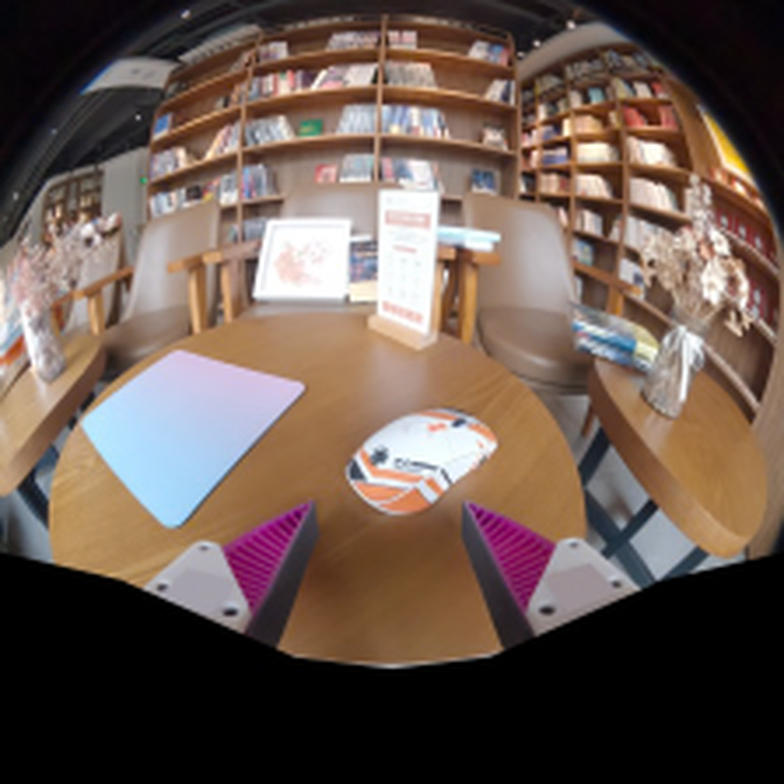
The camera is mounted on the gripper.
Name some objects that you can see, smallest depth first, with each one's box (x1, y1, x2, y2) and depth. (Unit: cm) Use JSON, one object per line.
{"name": "white orange computer mouse", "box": [346, 410, 497, 514], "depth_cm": 20.2}
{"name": "blue pink mouse pad", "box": [84, 350, 304, 528], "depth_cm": 25.1}
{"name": "white menu sign stand", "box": [368, 189, 441, 350], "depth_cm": 35.3}
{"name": "book", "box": [570, 304, 658, 364], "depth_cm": 46.4}
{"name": "brown leather chair", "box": [74, 200, 220, 378], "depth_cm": 85.2}
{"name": "white framed picture", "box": [252, 217, 350, 301], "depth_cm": 86.9}
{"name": "book", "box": [350, 234, 378, 301], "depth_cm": 87.7}
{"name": "brown leather chair", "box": [238, 182, 382, 318], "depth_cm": 89.5}
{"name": "brown leather chair", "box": [462, 192, 592, 396], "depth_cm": 93.5}
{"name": "book", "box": [472, 168, 497, 196], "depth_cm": 154.6}
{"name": "book", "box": [620, 259, 644, 298], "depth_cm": 159.4}
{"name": "book", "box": [315, 164, 340, 182], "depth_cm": 160.9}

